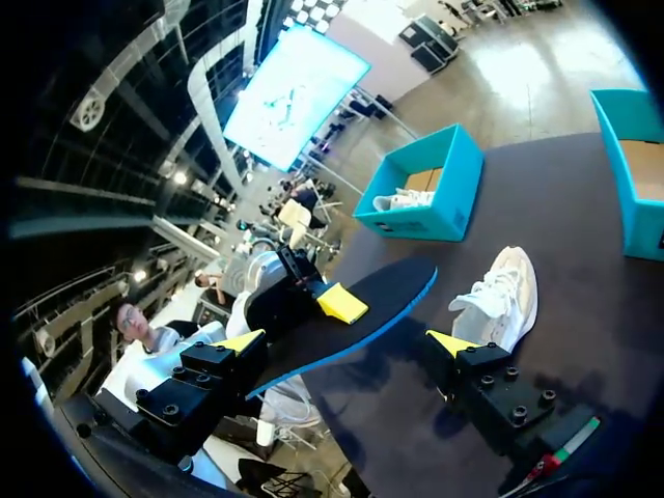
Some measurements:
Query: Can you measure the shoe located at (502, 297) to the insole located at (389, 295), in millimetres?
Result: 201mm
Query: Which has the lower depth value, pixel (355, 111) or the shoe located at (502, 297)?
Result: The shoe located at (502, 297)
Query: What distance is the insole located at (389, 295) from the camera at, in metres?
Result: 0.182m
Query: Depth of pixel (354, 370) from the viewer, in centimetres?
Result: 57.1cm
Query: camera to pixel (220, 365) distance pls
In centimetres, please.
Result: 6.2cm
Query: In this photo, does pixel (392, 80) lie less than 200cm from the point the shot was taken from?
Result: No
